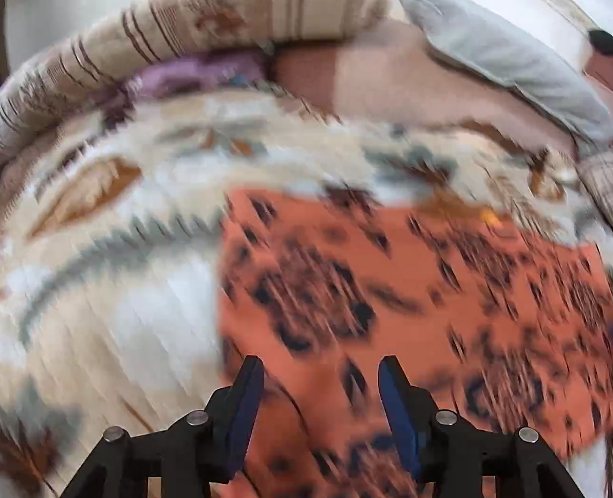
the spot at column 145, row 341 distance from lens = 16.2cm
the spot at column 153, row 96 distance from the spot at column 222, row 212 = 26.0cm
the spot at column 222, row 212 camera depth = 24.8cm
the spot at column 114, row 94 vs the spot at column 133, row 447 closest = The spot at column 133, row 447
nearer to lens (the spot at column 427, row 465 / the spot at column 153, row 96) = The spot at column 427, row 465
